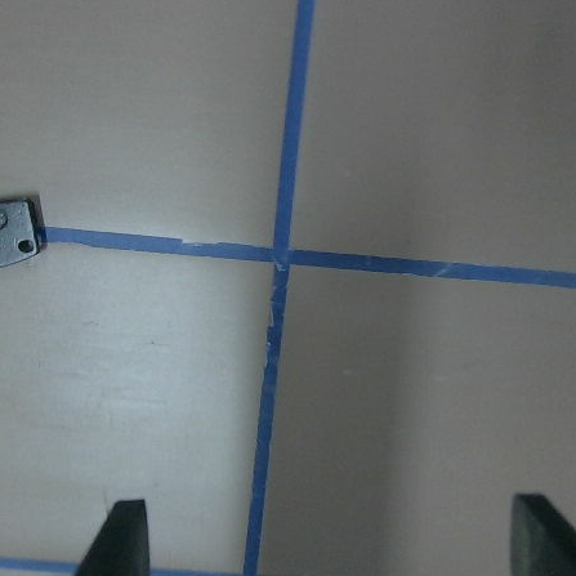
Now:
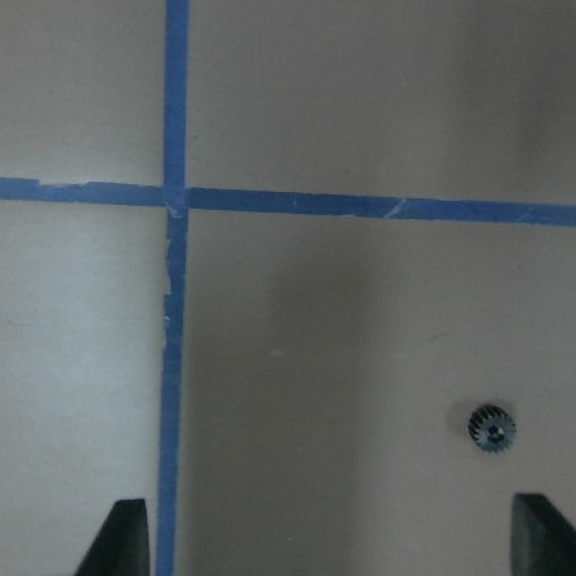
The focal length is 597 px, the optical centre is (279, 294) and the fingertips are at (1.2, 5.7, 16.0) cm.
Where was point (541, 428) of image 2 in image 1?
[541, 437]
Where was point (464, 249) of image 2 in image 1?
[492, 302]
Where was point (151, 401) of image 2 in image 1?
[252, 405]
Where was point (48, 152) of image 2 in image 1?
[191, 219]
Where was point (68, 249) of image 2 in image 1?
[200, 291]
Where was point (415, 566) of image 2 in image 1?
[439, 542]
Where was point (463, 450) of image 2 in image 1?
[480, 452]
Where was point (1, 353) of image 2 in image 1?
[144, 365]
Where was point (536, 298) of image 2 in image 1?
[543, 340]
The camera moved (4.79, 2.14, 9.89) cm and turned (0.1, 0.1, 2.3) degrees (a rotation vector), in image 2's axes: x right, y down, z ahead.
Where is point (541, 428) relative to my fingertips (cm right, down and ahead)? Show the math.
Same point in image 1: (541, 437)
Lens distortion: small
Without the rotation = (541, 437) rotated by (-0.1, -0.1, -2.3) degrees = (545, 427)
Disparity in x = 545 - 541 = 4 px, too small to triangulate
Estimated depth ≈ 30.7 cm
Right of the camera = (x - centre x) × depth / focal length = (541 - 279) × 30.7 / 597 = 13.5 cm
Down from the camera = (y - centre y) × depth / focal length = (428 - 294) × 30.7 / 597 = 6.9 cm
Offset = (right, down, depth) - fingertips = (13.5, 6.9, 30.7) - (1.2, 5.7, 16.0) = (12.3, 1.2, 14.7) cm
Would closing now pinch that exact spot? no
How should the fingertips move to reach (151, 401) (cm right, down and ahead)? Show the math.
Same point in image 1: (252, 405)
Lens distortion: small
Without the rotation = (252, 405) rotated by (-0.1, -0.1, -2.3) degrees = (255, 407)
Disparity in x = 255 - 151 = 104 px
Pixels from centre = 255 - 279 = -24 px
Depth = (focal length × move right - pixels from centre × move ahead) / disparity = (597 × 4.79 - (-24) × 9.89) / 104 = (2859.63 - (-237.36)) / 104 = 3096.99 / 104 = 29.8 cm
Right of the camera = (x - centre x) × depth / focal length = (151 - 279) × 29.8 / 597 = -6.4 cm
Down from the camera = (y - centre y) × depth / focal length = (401 - 294) × 29.8 / 597 = 5.3 cm
Offset = (right, down, depth) - fingertips = (-6.4, 5.3, 29.8) - (1.2, 5.7, 16.0) = (-7.6, -0.4, 13.8) cm
Would closing now pinch that exact spot? no
